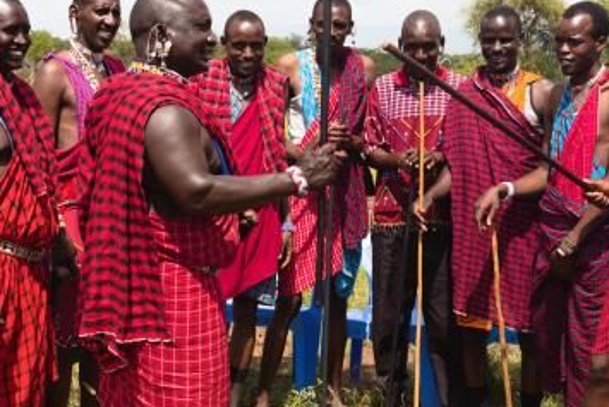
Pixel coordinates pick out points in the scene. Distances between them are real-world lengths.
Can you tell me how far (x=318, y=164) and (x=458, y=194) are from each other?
1.68 m

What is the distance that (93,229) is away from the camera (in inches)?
106

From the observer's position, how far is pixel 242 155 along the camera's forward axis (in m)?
4.19

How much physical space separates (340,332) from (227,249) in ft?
6.80

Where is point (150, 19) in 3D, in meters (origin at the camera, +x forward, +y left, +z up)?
(2.72, 0.46, 0.54)

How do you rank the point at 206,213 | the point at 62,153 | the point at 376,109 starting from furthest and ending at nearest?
the point at 376,109
the point at 62,153
the point at 206,213

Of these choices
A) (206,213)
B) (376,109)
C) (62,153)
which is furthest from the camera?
(376,109)

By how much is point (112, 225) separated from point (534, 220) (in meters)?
2.21

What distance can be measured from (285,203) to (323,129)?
1.50m

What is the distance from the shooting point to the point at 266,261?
390 cm

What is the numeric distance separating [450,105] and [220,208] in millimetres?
2166

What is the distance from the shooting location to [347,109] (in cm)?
463

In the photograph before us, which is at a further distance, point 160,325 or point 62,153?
point 62,153

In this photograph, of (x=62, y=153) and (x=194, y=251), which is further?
(x=62, y=153)

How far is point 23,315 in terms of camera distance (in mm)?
3283

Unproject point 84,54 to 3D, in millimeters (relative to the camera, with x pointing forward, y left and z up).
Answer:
(4036, 962, 654)

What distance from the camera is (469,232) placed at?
14.4ft

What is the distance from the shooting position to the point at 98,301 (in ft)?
8.78

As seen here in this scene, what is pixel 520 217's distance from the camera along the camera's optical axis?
421cm

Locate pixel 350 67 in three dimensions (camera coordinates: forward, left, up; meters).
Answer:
(4.68, -0.24, 0.69)

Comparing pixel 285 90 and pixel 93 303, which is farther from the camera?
pixel 285 90

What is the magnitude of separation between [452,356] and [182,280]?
2.27 m

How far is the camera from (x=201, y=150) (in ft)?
8.68
